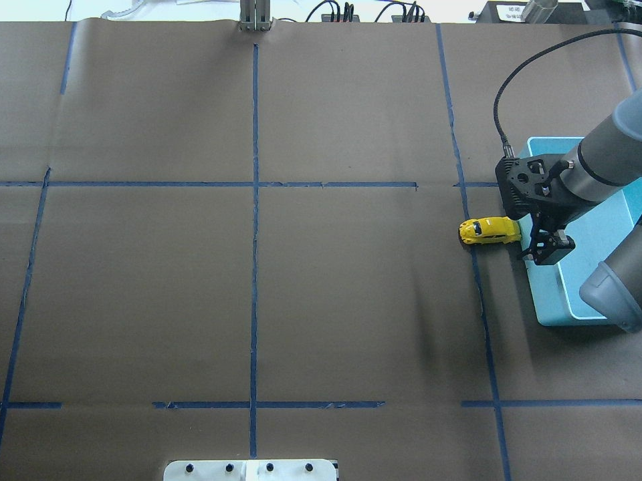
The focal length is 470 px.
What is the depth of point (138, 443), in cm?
73.7
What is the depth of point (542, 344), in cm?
79.4
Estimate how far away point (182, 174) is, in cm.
90.3
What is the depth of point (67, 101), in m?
0.964
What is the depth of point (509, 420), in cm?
75.4
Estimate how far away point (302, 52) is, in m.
1.014
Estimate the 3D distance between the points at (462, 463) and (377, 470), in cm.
13.4
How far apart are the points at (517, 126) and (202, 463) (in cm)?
86.4
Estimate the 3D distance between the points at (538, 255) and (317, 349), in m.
0.367
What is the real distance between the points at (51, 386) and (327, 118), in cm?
70.5
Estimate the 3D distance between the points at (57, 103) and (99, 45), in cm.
16.3
